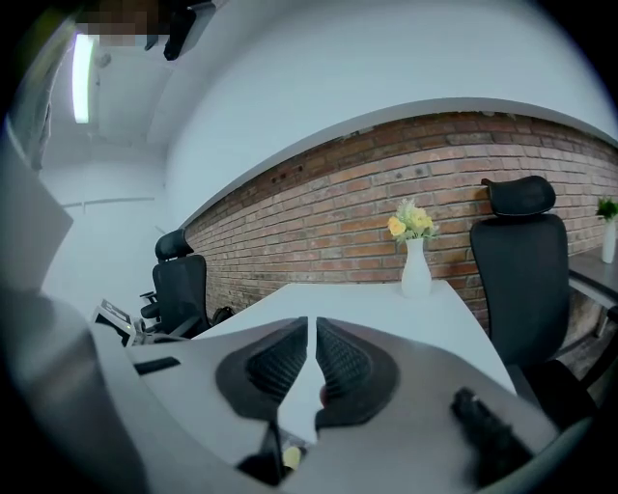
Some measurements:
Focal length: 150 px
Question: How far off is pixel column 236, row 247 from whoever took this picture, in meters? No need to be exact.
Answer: That's 1.12 m.

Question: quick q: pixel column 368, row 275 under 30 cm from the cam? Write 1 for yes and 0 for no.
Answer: 0

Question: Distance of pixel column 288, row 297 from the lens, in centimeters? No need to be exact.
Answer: Around 67 cm.

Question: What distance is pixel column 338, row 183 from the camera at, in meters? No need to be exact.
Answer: Approximately 0.65 m.

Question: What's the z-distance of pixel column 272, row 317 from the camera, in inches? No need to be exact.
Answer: The camera is 20 in from pixel column 272, row 317.

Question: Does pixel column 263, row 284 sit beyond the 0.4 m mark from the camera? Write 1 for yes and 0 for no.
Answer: 1

